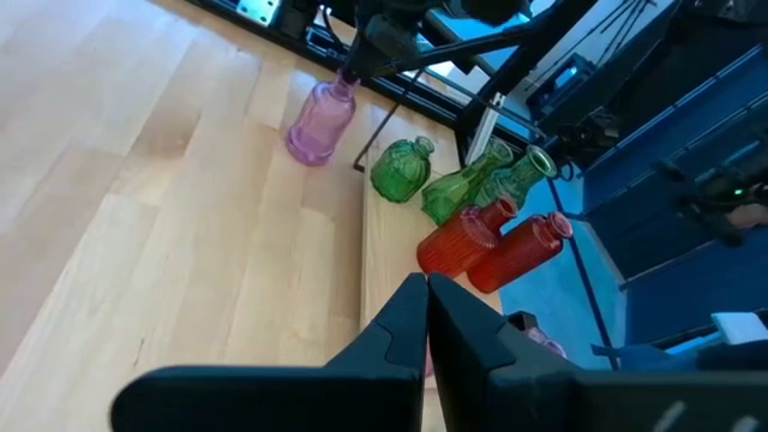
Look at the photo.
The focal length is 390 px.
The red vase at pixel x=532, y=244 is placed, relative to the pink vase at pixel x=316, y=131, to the right in this shot.
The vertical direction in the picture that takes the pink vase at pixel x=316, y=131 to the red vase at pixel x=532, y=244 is down.
